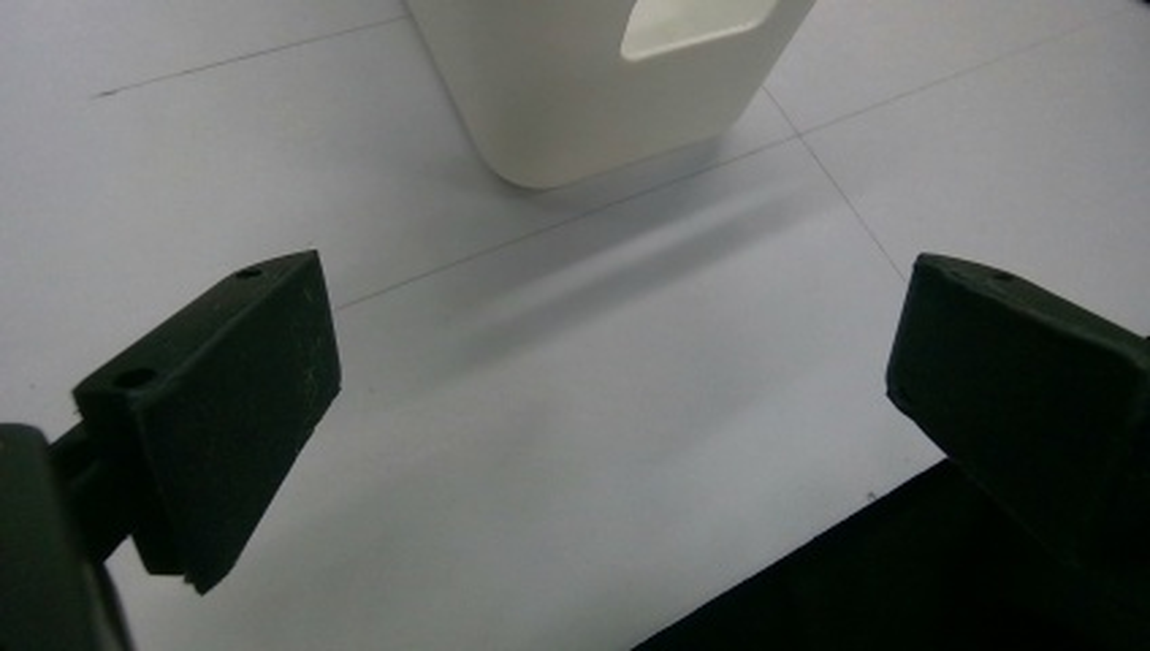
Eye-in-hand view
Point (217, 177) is 0cm above the tabletop.
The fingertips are 5cm off the tabletop.
